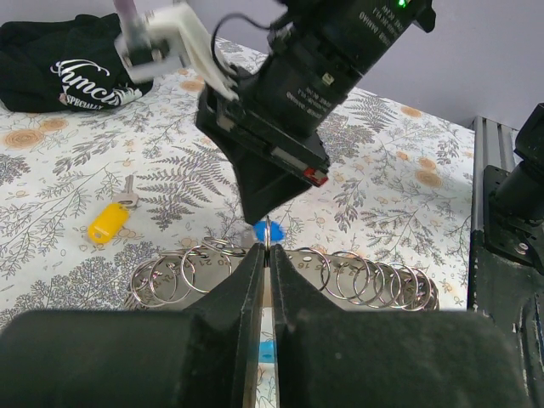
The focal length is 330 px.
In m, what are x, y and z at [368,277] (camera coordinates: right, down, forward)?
(0.091, 0.067, 0.318)

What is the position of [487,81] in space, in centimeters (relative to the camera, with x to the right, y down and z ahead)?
(41.3, -24.6, 63.2)

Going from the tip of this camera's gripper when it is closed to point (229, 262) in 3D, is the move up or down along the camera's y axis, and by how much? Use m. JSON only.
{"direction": "down", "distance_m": 0.032}

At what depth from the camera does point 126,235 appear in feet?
1.026

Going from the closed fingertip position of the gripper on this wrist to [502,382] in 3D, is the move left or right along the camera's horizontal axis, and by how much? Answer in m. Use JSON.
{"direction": "right", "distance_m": 0.024}

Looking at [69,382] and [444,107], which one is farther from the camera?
[444,107]

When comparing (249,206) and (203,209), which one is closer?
(249,206)

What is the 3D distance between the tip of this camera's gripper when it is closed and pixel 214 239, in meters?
0.185

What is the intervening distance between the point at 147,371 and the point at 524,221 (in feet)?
1.668

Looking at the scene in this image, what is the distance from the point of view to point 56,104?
0.425 m

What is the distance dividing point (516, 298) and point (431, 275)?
0.089 m

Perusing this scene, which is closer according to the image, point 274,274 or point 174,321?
point 174,321

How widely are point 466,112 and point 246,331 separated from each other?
2.521 feet

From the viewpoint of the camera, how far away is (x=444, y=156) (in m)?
0.529

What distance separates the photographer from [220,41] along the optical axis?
0.730m

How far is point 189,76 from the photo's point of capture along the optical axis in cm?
58.0

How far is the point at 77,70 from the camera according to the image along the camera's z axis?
0.415 metres

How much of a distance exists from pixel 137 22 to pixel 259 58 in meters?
0.572

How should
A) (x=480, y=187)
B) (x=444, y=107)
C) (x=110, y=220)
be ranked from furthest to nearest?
(x=444, y=107) → (x=480, y=187) → (x=110, y=220)

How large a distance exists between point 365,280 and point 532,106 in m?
0.573

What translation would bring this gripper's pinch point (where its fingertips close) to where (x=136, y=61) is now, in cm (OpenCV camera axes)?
(-7.3, -10.0, 3.4)

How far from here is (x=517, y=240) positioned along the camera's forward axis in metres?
0.394

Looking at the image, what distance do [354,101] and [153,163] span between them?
15.78 inches

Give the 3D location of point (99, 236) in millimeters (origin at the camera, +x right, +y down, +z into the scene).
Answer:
(-159, 26, 299)

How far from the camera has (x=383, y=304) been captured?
1.000 ft

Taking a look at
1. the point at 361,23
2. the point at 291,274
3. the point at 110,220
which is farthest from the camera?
the point at 110,220

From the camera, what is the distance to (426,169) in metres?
0.491
